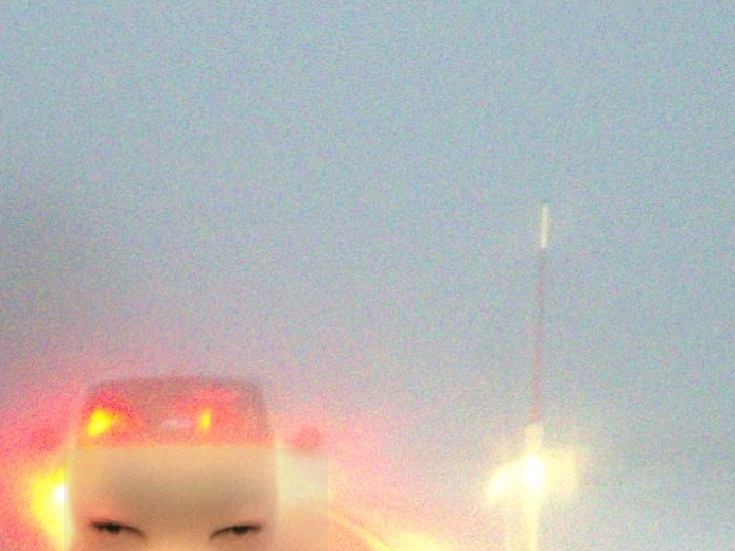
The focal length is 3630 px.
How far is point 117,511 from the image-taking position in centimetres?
2155

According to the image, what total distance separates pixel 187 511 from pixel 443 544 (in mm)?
7274

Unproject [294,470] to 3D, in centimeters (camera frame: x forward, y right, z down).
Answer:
(2169, -43, 116)

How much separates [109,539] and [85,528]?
0.57 feet

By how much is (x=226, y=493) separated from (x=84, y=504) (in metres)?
0.85

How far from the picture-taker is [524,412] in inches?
1011

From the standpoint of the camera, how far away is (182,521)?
2153 centimetres

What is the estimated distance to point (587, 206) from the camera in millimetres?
25793

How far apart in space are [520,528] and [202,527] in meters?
4.56

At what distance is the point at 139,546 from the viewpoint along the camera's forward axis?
21.5m

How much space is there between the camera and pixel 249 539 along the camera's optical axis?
21.6 meters

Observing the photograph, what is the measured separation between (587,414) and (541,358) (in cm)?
51

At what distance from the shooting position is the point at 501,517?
84.2ft

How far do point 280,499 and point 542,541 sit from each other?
4.33m

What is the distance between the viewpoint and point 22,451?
850 inches

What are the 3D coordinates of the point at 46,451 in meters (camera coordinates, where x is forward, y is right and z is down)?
(21.59, -1.91, 1.04)

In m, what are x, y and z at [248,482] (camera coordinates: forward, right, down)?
(21.62, -0.71, 1.23)

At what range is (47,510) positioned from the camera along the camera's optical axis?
2154cm
